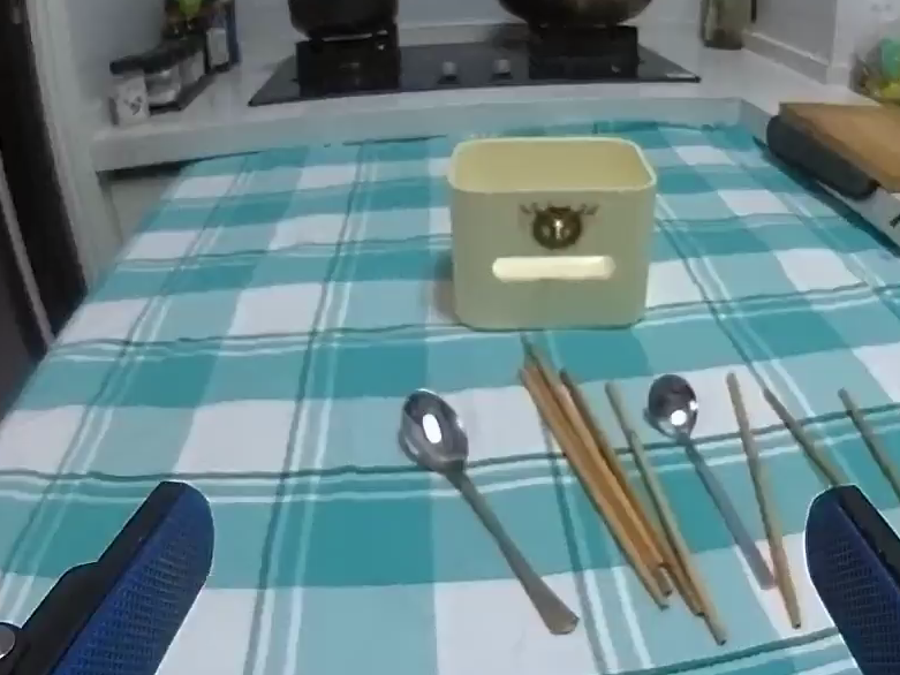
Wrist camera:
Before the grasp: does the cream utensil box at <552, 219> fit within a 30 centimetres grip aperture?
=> yep
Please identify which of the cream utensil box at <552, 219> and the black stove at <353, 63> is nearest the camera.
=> the cream utensil box
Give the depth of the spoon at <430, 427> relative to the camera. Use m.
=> 0.447 metres
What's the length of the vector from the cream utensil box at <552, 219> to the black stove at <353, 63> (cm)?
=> 81.4 centimetres
